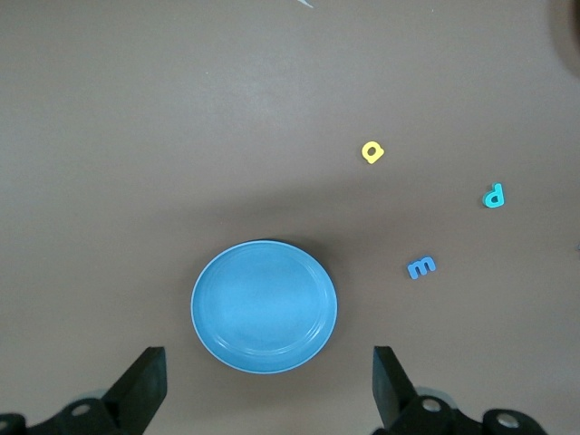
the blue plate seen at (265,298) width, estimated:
19.7 cm.
